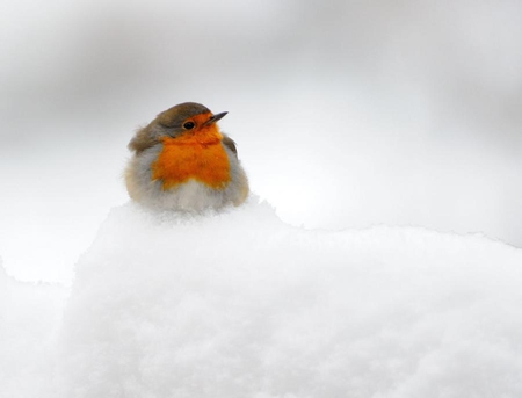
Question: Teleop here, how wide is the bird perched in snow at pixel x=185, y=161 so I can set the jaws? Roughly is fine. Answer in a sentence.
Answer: The bird perched in snow at pixel x=185, y=161 measures 0.08m across.

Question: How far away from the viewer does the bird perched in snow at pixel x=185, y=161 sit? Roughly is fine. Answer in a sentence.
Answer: Looking through the camera, the bird perched in snow at pixel x=185, y=161 is about 0.63m away.

